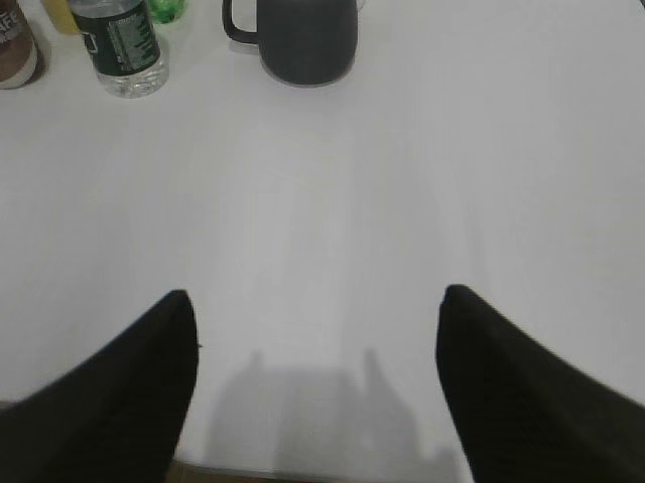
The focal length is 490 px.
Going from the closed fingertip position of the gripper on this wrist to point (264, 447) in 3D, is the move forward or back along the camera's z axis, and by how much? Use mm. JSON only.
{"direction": "forward", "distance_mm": 140}

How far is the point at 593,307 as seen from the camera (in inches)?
12.14

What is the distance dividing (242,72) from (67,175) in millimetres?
173

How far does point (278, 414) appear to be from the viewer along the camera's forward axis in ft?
0.89

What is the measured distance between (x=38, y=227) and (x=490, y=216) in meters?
0.31

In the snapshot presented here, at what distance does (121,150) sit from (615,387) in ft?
1.22

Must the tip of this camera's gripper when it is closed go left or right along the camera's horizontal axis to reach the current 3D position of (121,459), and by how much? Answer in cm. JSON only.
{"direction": "left", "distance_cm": 3.1}

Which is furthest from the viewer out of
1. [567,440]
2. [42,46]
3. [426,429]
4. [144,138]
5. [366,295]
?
[42,46]

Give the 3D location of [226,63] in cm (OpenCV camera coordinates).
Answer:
(-9.1, -14.7, 45.7)

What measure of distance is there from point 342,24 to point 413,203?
0.16m

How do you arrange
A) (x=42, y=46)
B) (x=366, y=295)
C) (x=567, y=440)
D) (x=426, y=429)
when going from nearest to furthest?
(x=567, y=440), (x=426, y=429), (x=366, y=295), (x=42, y=46)

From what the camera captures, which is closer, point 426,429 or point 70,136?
point 426,429

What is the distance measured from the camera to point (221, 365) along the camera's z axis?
0.29 m

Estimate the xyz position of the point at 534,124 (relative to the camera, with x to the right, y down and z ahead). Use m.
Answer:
(0.170, -0.080, 0.404)

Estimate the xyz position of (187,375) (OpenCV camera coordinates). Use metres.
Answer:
(-0.031, 0.035, 0.112)

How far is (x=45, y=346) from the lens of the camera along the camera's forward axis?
0.967 ft

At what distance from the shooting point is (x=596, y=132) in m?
0.40

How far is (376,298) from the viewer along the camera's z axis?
0.31m

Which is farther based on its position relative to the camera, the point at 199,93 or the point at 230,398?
the point at 199,93

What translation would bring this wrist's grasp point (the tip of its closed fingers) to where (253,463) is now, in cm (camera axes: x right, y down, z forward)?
(-3.6, 9.9, 13.6)

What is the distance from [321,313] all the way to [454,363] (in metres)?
0.20

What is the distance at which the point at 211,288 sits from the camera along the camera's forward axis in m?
0.32

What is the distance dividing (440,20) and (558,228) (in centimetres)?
25.9

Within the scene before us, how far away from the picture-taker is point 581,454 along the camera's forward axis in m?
0.06

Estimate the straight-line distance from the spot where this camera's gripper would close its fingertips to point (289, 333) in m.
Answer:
0.18

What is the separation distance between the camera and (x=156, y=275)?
32.2 centimetres

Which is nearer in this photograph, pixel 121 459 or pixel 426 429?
pixel 121 459
